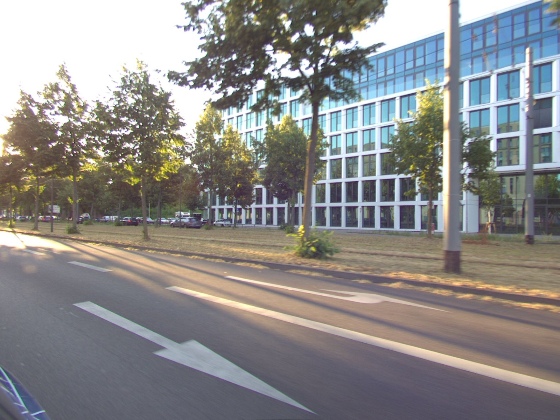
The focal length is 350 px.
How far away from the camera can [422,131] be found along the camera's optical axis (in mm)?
17591

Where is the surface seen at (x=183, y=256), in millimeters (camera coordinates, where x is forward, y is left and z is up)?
(11882, 3247, -1538)

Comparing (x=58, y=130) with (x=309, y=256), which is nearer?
(x=309, y=256)

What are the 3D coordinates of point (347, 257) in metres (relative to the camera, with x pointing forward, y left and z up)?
(11.18, -2.16, -1.48)

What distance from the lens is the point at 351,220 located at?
48.9 metres

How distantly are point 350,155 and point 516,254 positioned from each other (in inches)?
1488

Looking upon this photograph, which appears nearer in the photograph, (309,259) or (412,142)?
(309,259)

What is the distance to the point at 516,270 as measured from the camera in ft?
27.7

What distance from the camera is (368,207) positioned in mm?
47037

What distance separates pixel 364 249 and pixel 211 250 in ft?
19.4

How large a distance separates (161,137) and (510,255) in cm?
1442

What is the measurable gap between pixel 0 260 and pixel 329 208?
43025 millimetres

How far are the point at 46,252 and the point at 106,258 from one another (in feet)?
13.3

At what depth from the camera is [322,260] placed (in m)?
9.30

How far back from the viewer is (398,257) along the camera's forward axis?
1124cm

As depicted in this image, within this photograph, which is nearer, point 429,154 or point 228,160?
point 429,154

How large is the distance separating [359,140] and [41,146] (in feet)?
120

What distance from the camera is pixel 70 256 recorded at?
503 inches

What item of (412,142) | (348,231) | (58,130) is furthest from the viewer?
(348,231)

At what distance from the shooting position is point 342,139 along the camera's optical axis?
164 ft

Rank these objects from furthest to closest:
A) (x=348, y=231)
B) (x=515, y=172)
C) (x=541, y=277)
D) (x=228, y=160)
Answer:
1. (x=348, y=231)
2. (x=515, y=172)
3. (x=228, y=160)
4. (x=541, y=277)

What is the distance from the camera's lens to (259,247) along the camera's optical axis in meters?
15.1

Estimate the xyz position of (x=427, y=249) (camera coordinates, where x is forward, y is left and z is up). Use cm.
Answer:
(1428, -610, -156)
